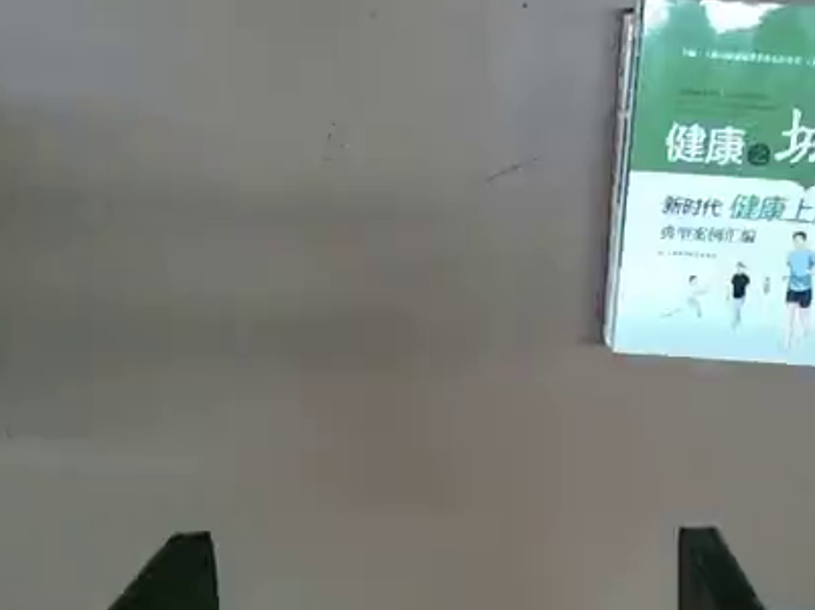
Query: Is the book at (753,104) less than 0.8 meters from the gripper's fingertips? Reply YES or NO.
Result: YES.
